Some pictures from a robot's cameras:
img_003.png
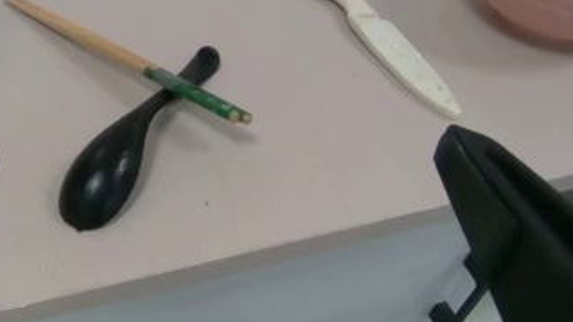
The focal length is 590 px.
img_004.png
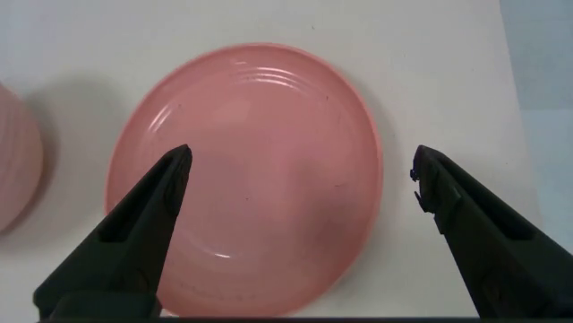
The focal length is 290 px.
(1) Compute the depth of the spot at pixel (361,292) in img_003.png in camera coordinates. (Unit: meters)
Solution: 0.415
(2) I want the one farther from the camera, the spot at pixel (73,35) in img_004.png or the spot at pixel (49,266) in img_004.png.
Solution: spot at pixel (73,35) in img_004.png
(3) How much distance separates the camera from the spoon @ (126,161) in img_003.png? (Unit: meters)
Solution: 0.301
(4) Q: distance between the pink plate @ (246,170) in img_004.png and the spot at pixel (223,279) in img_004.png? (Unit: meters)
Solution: 0.063
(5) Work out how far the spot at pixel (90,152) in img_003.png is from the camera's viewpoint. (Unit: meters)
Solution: 0.299
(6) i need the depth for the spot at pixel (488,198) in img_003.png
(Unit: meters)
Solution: 0.115
